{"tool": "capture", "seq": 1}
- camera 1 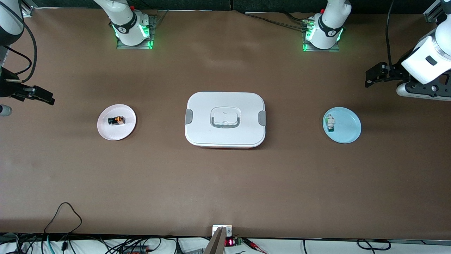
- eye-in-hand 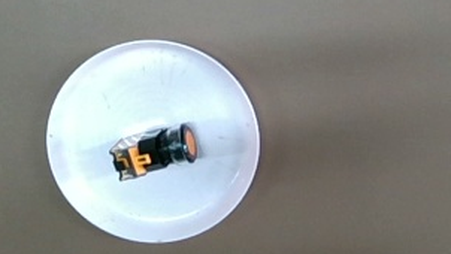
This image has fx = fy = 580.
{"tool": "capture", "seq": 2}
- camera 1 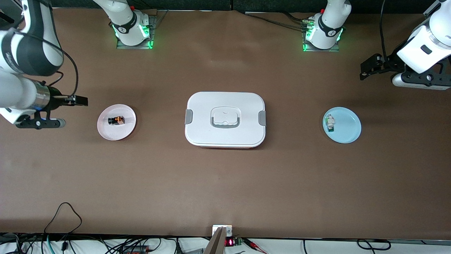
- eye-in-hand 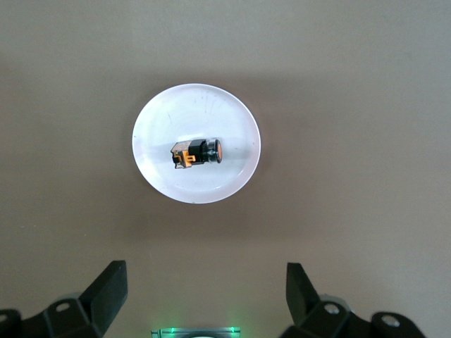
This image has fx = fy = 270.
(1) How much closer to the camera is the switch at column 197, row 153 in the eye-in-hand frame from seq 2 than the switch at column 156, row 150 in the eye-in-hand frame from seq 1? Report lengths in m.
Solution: 0.11
